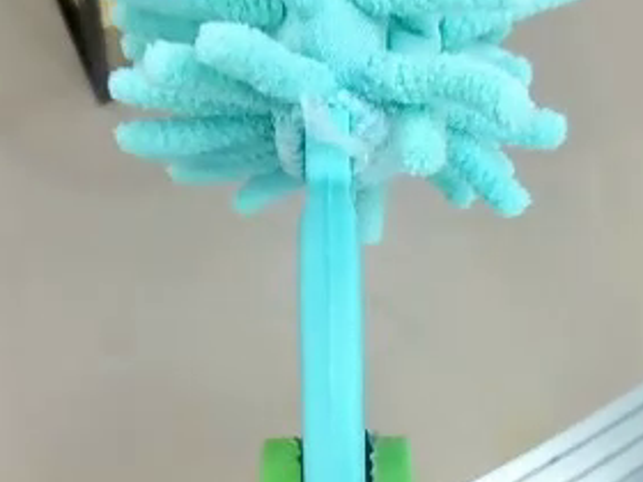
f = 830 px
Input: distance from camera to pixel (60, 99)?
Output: 58.8 cm
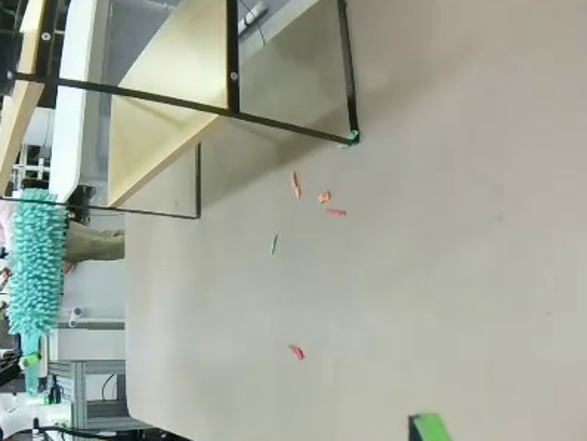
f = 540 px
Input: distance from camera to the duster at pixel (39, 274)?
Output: 89.2 cm
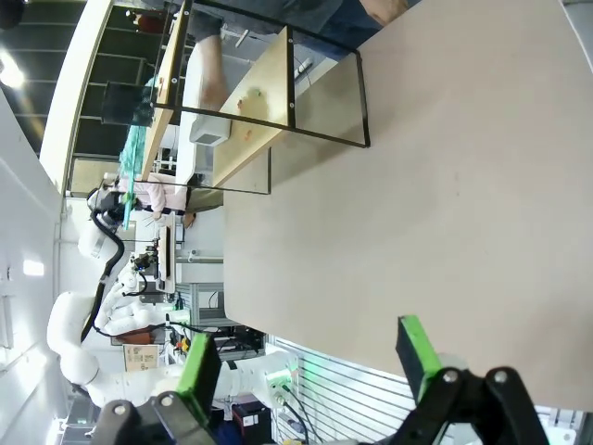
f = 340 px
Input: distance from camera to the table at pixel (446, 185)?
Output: 42.1 cm
